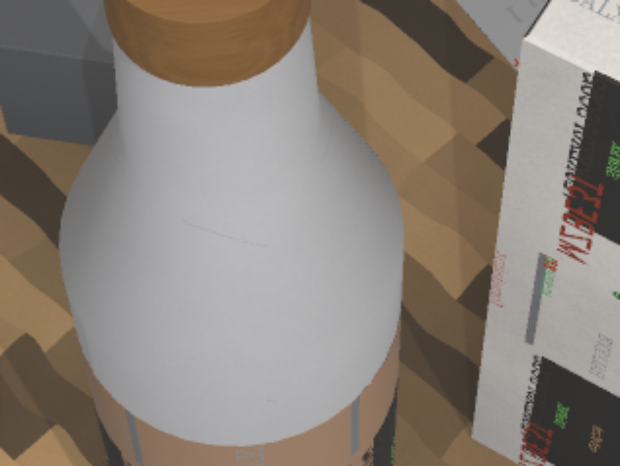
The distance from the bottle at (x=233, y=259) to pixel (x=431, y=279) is one hundred eighty-nine millimetres.
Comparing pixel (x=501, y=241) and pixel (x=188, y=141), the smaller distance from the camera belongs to pixel (x=188, y=141).
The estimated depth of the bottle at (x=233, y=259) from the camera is three hundred seventy millimetres.
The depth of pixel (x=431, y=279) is five hundred fifty-four millimetres.
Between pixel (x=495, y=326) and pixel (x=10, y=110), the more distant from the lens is pixel (x=10, y=110).
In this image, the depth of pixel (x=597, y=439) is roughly four hundred ninety-six millimetres.
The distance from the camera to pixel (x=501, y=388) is five hundred two millimetres.
